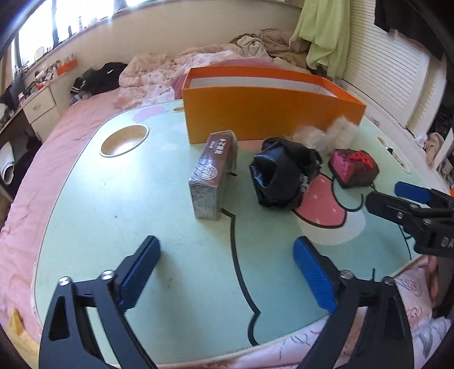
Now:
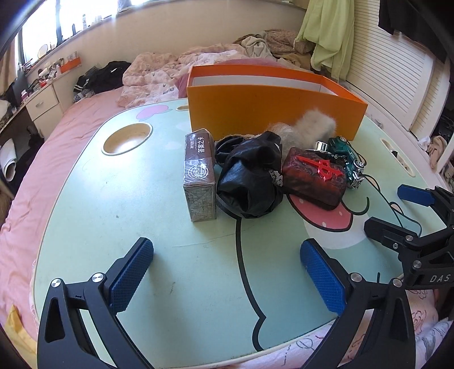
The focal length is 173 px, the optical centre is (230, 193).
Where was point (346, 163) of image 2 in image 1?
moved
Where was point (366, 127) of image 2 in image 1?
[363, 125]
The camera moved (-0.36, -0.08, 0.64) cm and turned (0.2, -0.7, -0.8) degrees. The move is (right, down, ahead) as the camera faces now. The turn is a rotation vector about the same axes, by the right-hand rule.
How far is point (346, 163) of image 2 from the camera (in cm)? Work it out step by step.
Same point in image 1: it moved, so can't triangulate
Estimated depth: about 14.6 cm
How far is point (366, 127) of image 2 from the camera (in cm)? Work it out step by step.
Same point in image 1: (363, 125)
Lens distortion: too large to triangulate
Estimated depth: about 25.8 cm
